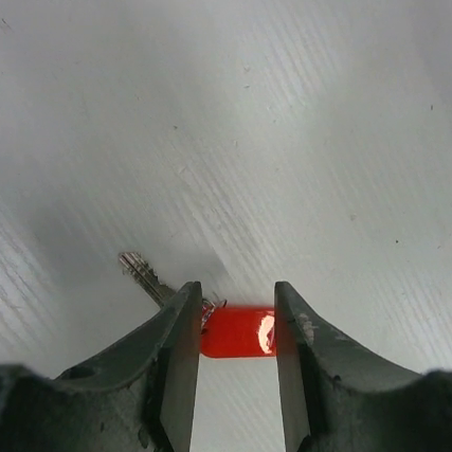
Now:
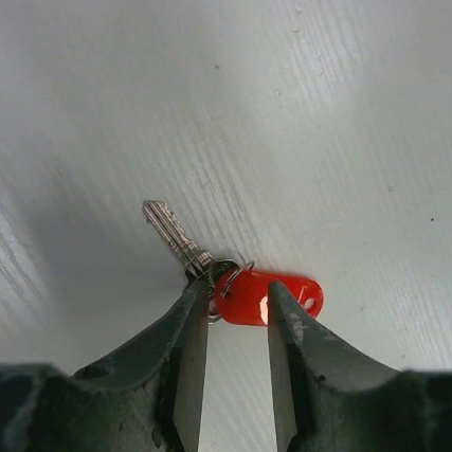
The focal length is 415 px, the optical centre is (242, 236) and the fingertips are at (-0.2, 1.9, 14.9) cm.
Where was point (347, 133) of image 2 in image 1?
[305, 171]
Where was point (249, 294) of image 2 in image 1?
[225, 330]
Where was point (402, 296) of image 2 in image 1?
[376, 317]
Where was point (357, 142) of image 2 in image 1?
[315, 178]
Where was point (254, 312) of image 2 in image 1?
[232, 346]
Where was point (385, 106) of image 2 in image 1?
[340, 141]
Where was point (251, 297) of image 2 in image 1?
[227, 332]
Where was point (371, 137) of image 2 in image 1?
[328, 171]
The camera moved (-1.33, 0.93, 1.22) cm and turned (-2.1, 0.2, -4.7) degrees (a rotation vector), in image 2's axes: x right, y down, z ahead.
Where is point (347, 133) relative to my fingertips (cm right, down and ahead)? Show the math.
Same point in image 1: (305, 171)
Lens distortion: small
Without the rotation = (305, 171) rotated by (2.1, -0.2, 4.7) degrees = (310, 161)
Disparity in x = 310 − 347 = -37 px
Pixels from centre = 310 − 242 = 68 px
Depth = (focal length × move right − pixels from centre × move ahead) ÷ disparity = (415 × (-1.33) − 68 × 1.22) ÷ (-37) = (-551.95 − 82.96) ÷ (-37) = -634.91 ÷ (-37) = 17.2 cm
Right of the camera = (x − centre x) × depth ÷ focal length = (347 − 242) × 17.2 ÷ 415 = 4.4 cm
Down from the camera = (y − centre y) × depth ÷ focal length = (133 − 236) × 17.2 ÷ 415 = -4.3 cm
Offset = (right, down, depth) − fingertips = (4.4, -4.3, 17.2) − (-0.2, 1.9, 14.9) = (4.6, -6.2, 2.3) cm
If I closed now, would that point be between the fingertips? no
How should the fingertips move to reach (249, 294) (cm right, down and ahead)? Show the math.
Same point in image 1: (225, 330)
Lens distortion: small
Without the rotation = (225, 330) rotated by (2.1, -0.2, 4.7) degrees = (217, 312)
Disparity in x = 217 − 249 = -32 px
Pixels from centre = 217 − 242 = -25 px
Depth = (focal length × move right − pixels from centre × move ahead) ÷ disparity = (415 × (-1.33) − (-25) × 1.22) ÷ (-32) = (-551.95 − (-30.5)) ÷ (-32) = -521.45 ÷ (-32) = 16.3 cm
Right of the camera = (x − centre x) × depth ÷ focal length = (249 − 242) × 16.3 ÷ 415 = 0.3 cm
Down from the camera = (y − centre y) × depth ÷ focal length = (294 − 236) × 16.3 ÷ 415 = 2.3 cm
Offset = (right, down, depth) − fingertips = (0.3, 2.3, 16.3) − (-0.2, 1.9, 14.9) = (0.5, 0.4, 1.4) cm
If I closed now, would that point be between the fingertips? maybe
